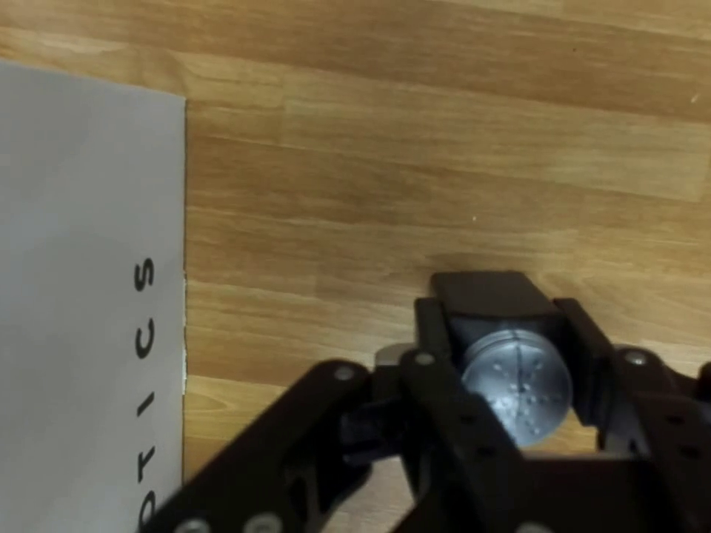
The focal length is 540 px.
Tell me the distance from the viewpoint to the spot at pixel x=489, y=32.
approx. 18.0cm
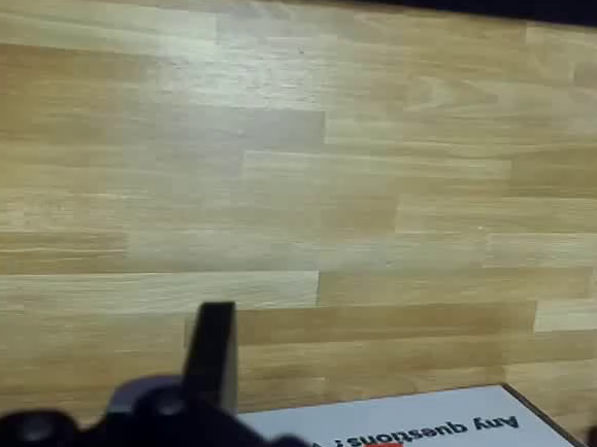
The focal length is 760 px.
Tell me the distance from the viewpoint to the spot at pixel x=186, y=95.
approx. 46.3cm
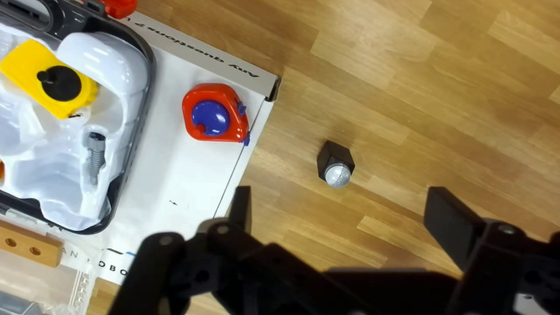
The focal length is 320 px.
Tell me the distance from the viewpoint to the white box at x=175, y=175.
approx. 35.9cm
